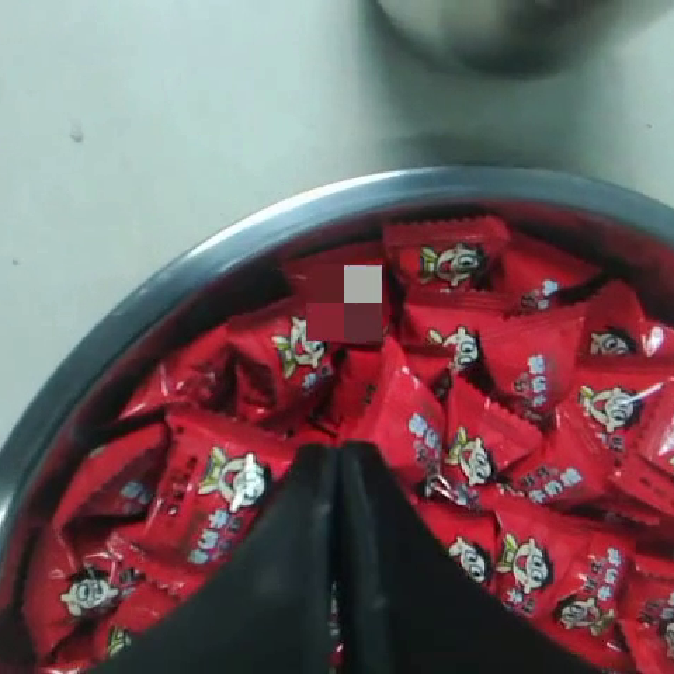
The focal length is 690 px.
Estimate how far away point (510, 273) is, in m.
0.174
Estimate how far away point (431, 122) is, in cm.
18.8
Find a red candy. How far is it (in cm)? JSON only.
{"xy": [448, 253], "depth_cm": 16.4}
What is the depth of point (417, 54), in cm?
18.6
